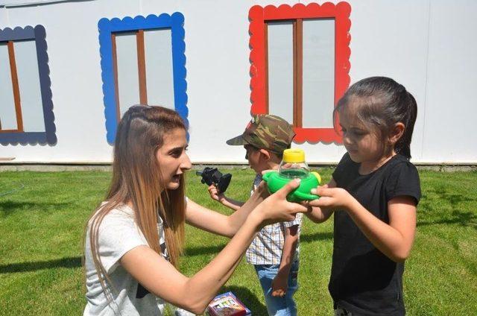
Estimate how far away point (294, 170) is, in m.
1.527
